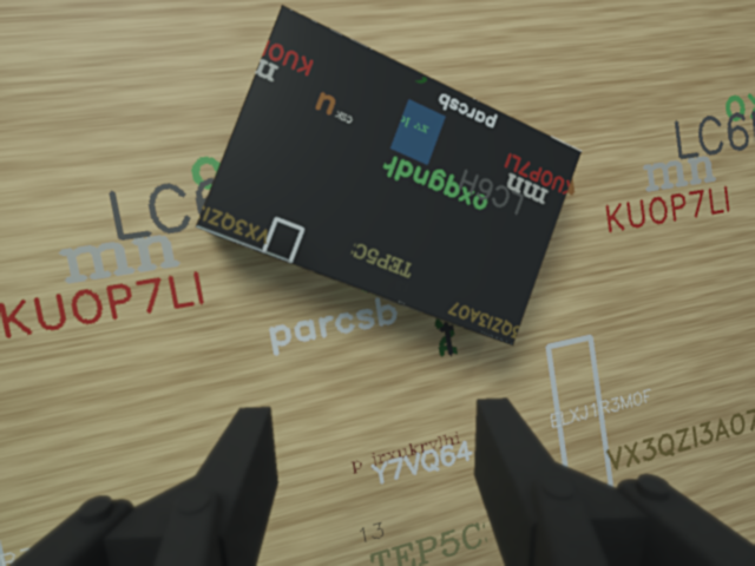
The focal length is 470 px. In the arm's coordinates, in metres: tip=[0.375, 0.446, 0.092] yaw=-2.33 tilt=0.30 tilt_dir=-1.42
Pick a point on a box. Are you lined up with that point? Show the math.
Box: at (388, 181)
Where the gripper would land: (326, 353)
Gap right in the image ≈ 0.025 m
Gap up in the image ≈ 0.075 m
Image right, in the arm's axes = (cos(yaw), sin(yaw)) = (cos(-2.33), sin(-2.33)) = (-0.688, -0.725)
Image up, in the arm's axes = (-sin(yaw), cos(yaw)) = (0.725, -0.688)
Move = gap right × image right + gap up × image up = 0.025 × (-0.688, -0.725) + 0.075 × (0.725, -0.688) = (0.037, -0.070) m
New position = tip + move = (0.375, 0.446) + (0.037, -0.070) = (0.412, 0.376) m
Length of the move = √(0.037² + (-0.070)²) = 0.079 m
Lined up (within 0.02 m)? 0.079 ≥ 0.02, so no
